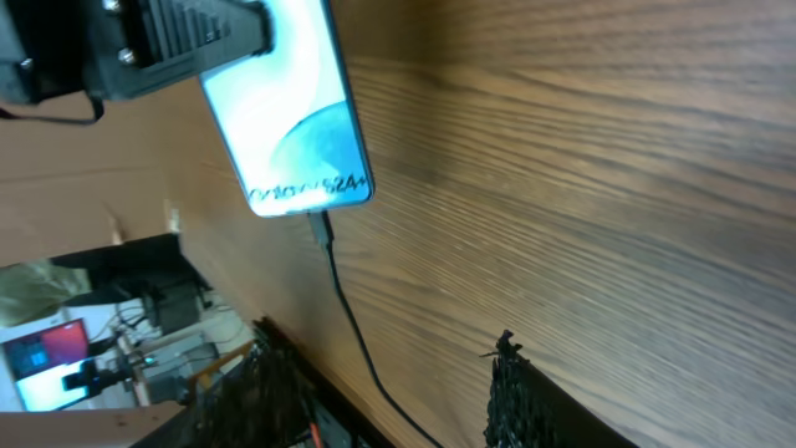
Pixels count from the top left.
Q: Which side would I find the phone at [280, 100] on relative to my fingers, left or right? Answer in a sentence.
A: Relative to my fingers, the phone at [280, 100] is on my left.
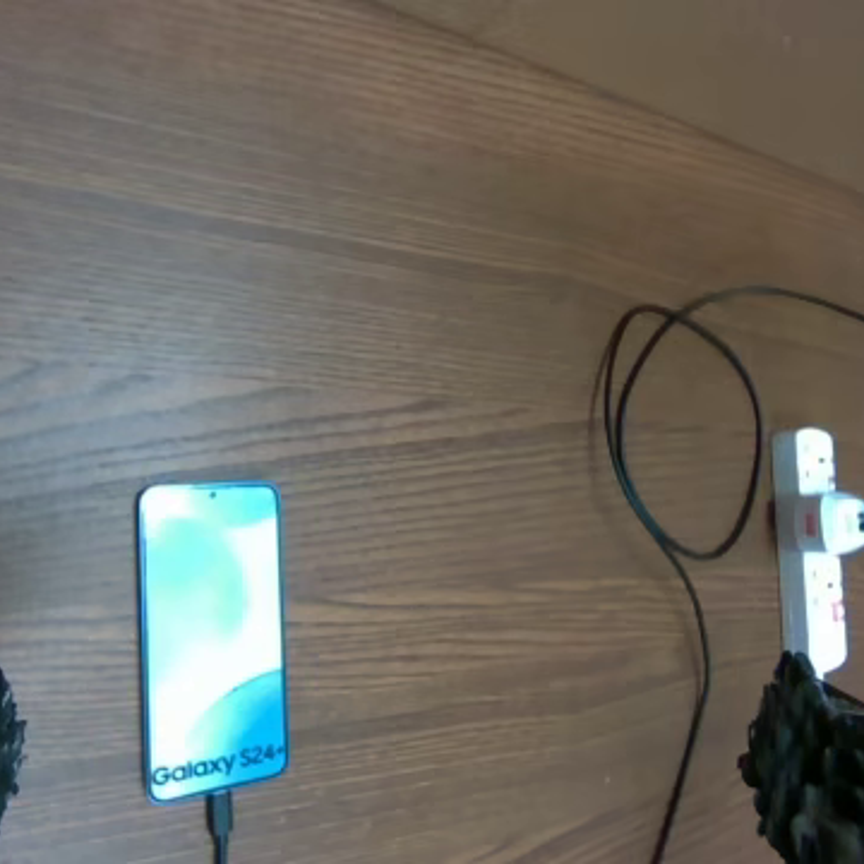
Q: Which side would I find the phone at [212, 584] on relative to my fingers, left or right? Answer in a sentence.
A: Relative to my fingers, the phone at [212, 584] is on my left.
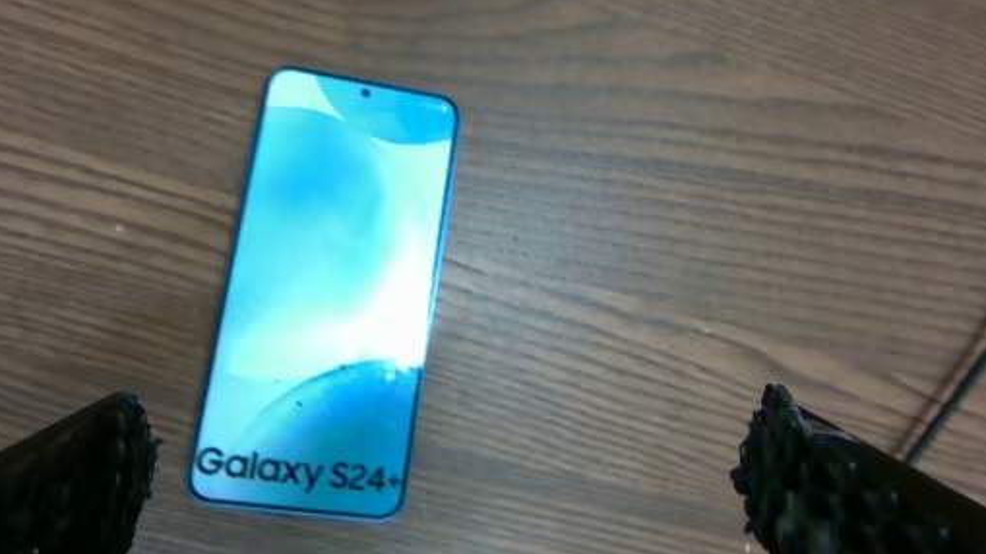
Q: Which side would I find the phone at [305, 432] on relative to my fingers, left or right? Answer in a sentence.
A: Relative to my fingers, the phone at [305, 432] is on my left.
